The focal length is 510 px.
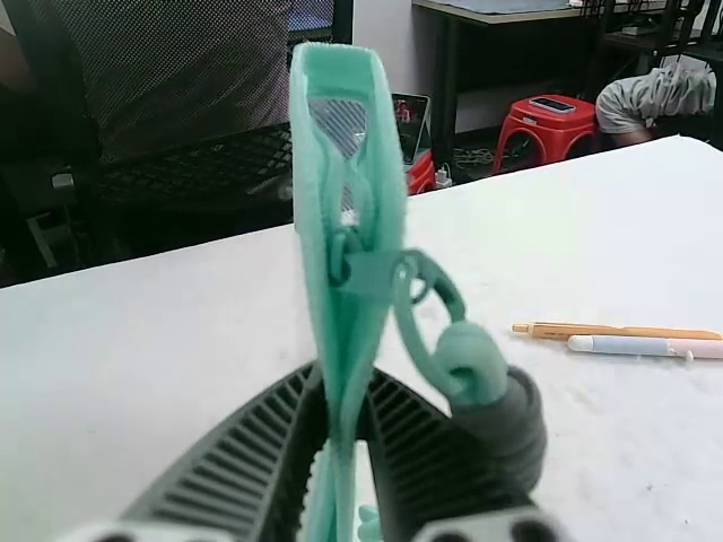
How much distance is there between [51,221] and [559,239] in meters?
1.639

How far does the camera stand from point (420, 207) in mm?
533

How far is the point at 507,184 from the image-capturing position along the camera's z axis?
0.570m

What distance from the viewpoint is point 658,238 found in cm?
46.7

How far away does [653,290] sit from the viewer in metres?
0.401

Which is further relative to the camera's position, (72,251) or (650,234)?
(72,251)

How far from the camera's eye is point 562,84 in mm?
2884

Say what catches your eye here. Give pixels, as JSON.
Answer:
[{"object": "pouch", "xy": [346, 226]}]

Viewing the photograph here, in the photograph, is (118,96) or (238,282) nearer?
(238,282)

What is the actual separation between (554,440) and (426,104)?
124.7 centimetres

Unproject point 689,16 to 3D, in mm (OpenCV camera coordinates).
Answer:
(1240, -972, 1923)

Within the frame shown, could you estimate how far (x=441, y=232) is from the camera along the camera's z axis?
19.32 inches

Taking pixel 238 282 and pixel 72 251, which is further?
pixel 72 251

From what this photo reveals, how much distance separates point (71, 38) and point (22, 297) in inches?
20.25

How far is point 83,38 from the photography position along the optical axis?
2.489 ft

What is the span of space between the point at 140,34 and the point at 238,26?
0.149 meters

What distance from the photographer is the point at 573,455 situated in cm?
28.4

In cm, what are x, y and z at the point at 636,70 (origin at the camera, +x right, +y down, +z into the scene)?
(125.7, -92.7, 234.8)
